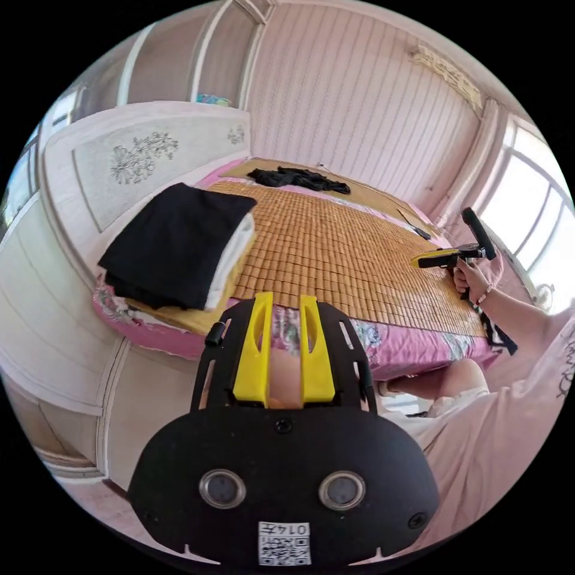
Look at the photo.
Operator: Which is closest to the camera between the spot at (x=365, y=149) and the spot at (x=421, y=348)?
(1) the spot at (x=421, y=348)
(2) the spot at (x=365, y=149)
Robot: 1
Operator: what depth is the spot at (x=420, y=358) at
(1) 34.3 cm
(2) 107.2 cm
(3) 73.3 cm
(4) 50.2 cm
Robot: 4
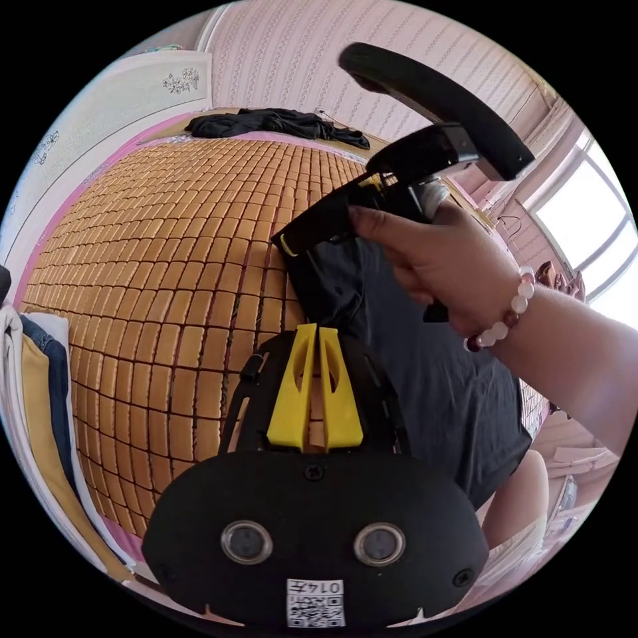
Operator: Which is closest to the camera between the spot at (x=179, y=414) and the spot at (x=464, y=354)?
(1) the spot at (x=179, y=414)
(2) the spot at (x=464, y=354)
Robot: 1
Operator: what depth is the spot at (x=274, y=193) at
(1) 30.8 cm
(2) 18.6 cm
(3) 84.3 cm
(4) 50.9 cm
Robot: 1
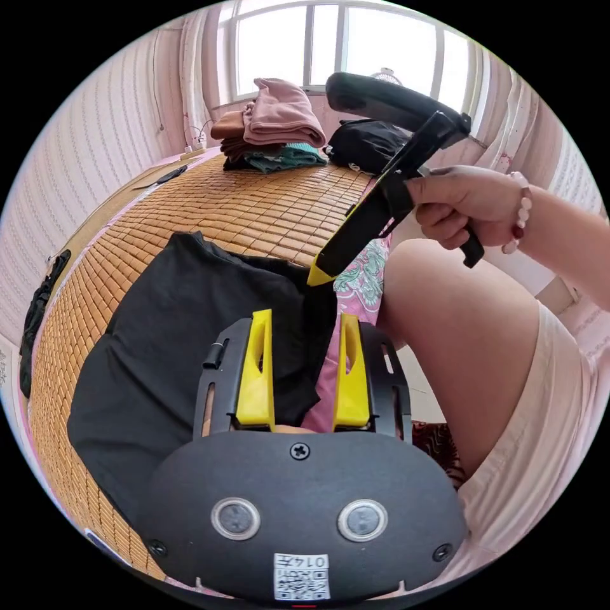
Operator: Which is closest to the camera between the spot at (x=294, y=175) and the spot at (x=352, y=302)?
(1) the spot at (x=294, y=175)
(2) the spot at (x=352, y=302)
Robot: 2
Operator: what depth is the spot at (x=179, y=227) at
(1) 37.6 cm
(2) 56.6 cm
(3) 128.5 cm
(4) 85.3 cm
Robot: 1
